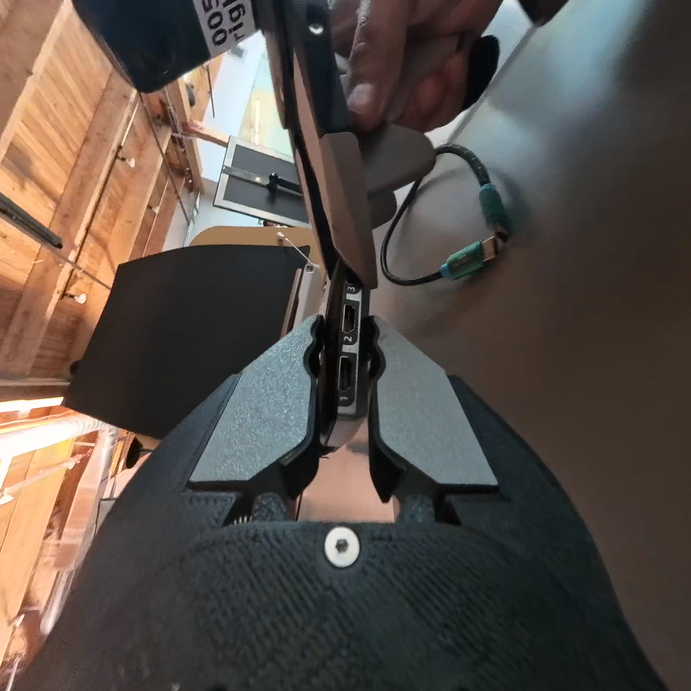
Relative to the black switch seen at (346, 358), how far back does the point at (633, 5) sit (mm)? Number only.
20
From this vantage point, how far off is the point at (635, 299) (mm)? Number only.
113
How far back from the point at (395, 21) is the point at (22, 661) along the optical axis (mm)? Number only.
3883
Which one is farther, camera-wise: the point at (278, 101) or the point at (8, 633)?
point at (8, 633)
